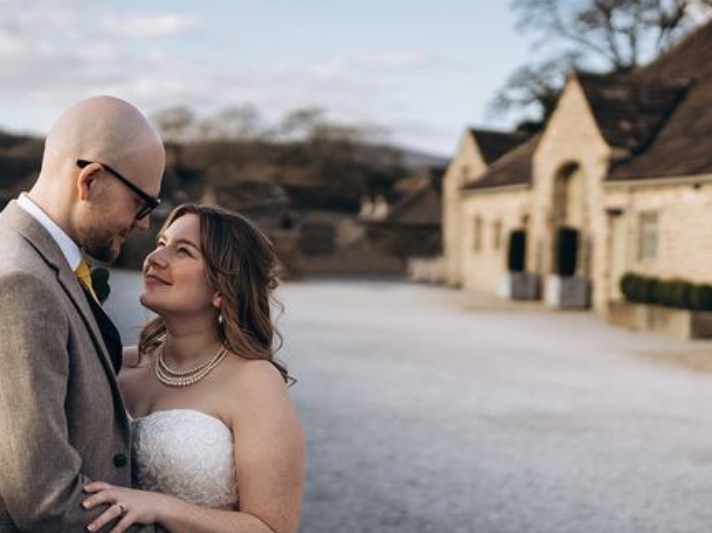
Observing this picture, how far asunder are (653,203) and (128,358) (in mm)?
22978

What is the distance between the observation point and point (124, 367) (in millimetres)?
3201

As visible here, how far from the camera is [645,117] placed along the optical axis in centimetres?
2745

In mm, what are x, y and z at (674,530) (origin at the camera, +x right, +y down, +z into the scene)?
(2249, 1870, 6965)

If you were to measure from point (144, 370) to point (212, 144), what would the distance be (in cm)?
7405

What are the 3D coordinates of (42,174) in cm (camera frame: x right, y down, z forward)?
(-82, -24, 247)

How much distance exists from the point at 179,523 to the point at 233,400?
1.47ft

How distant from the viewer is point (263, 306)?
2.92 metres

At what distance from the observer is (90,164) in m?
2.32

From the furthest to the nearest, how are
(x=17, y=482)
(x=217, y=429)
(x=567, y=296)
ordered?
1. (x=567, y=296)
2. (x=217, y=429)
3. (x=17, y=482)

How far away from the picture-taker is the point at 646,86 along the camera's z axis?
92.6 feet

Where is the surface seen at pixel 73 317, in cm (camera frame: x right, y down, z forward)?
(-68, 12, 227)

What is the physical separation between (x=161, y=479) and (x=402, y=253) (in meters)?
51.2

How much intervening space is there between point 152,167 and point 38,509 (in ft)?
2.84

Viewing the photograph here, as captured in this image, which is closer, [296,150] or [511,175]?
[511,175]

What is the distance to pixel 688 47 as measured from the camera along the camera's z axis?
32390 mm

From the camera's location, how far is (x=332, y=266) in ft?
168

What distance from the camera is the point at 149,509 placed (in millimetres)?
2336

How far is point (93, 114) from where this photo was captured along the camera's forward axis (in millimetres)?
2328

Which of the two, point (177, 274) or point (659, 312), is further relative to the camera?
point (659, 312)

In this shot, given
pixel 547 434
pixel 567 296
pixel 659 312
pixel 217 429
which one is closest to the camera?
pixel 217 429

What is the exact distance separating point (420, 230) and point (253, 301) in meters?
53.0

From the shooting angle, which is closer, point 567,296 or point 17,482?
point 17,482
